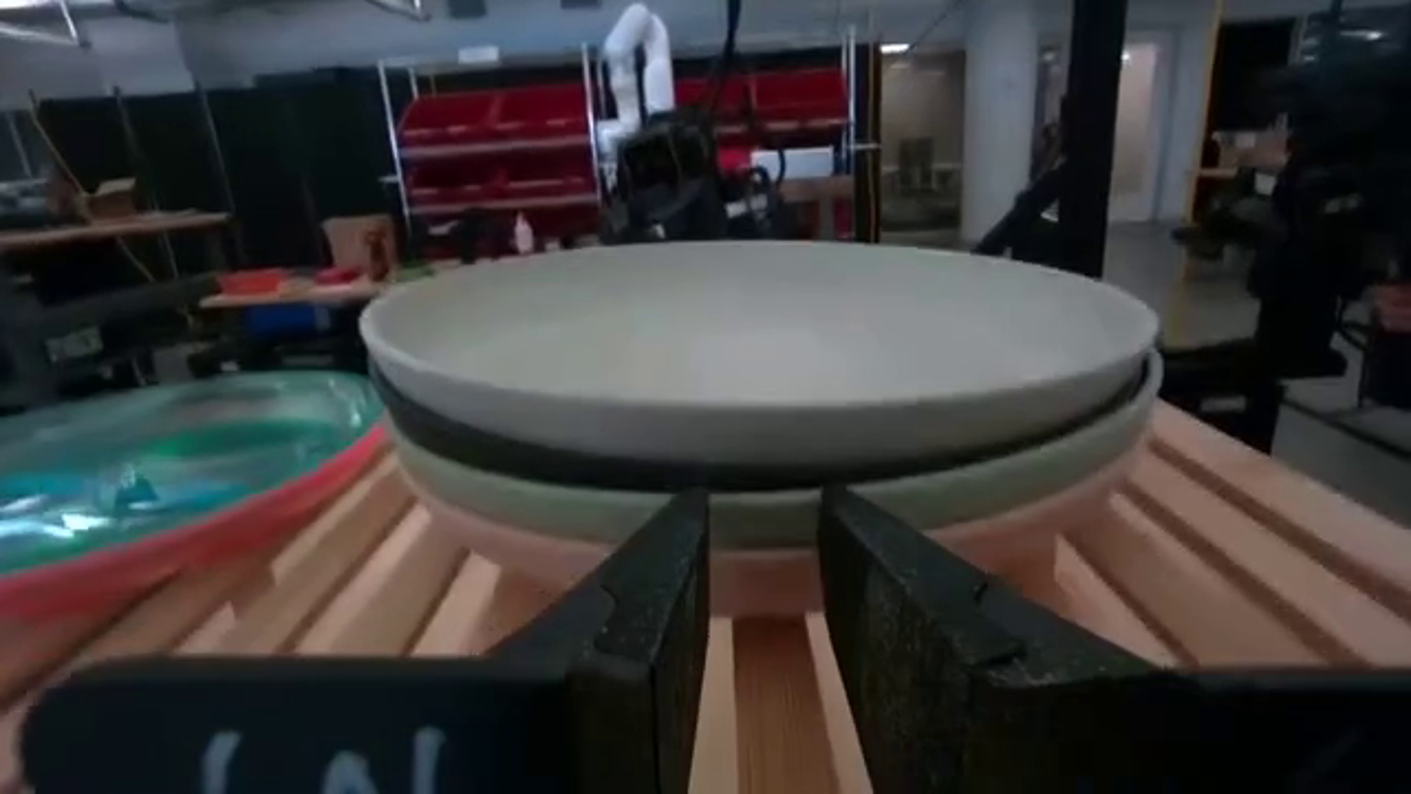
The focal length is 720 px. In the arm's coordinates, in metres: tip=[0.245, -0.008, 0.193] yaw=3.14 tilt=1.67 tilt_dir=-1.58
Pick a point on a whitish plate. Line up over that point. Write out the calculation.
Whitish plate: at (949, 367)
Spot straight below the gripper: (781, 734)
Gap right in the picture ~ 0.063 m
Gap up in the picture ~ 0.116 m
Picture right, in the arm's axes = (cos(yaw), sin(yaw)) = (cos(3.14), sin(3.14)) = (-1.000, 0.002)
Picture up, in the arm's axes = (-sin(yaw), cos(yaw)) = (-0.002, -1.000)
Move = gap right * picture right + gap up * picture up = 0.063 * (-1.000, 0.002) + 0.116 * (-0.002, -1.000) = (-0.063, -0.116) m
Target = tip + move = (0.245, -0.008) + (-0.063, -0.116) = (0.182, -0.124) m
Length of the move = sqrt((-0.063)**2 + (-0.116)**2) = 0.132 m
Already lined up (within 0.02 m)? 0.132 >= 0.02, so no
